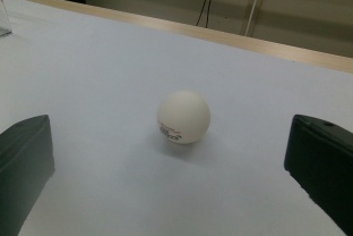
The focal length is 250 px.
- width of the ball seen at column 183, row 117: 1.5in.
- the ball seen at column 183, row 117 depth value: 6.8in.
